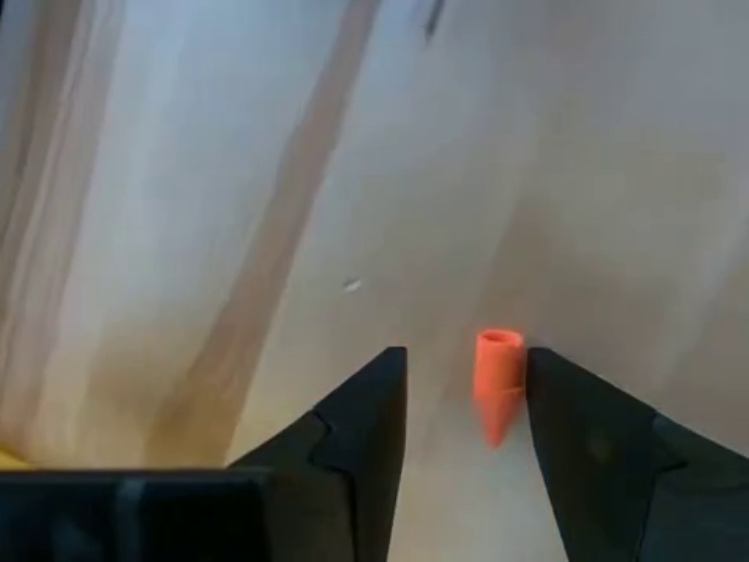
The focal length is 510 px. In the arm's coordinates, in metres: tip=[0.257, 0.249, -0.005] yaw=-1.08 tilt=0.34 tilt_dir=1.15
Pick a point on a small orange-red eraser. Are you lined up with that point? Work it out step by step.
Small orange-red eraser: at (498, 377)
Going straight down, the gripper lands at: (479, 366)
Error right in the image ≈ 0.004 m
Error up in the image ≈ -0.002 m
Image right, in the arm's axes = (cos(yaw), sin(yaw)) = (cos(-1.08), sin(-1.08)) = (0.471, -0.882)
Image up, in the arm's axes = (-sin(yaw), cos(yaw)) = (0.882, 0.471)
Move = error right · image right + error up · image up = 0.004 · (0.471, -0.882) + (-0.002) · (0.882, 0.471) = (0.000, -0.004) m
Target = tip + move = (0.257, 0.249) + (0.000, -0.004) = (0.257, 0.245) m
Length of the move = √(0.000² + (-0.004)²) = 0.004 m
Lined up (within 0.02 m)? 0.004 < 0.02, so yes
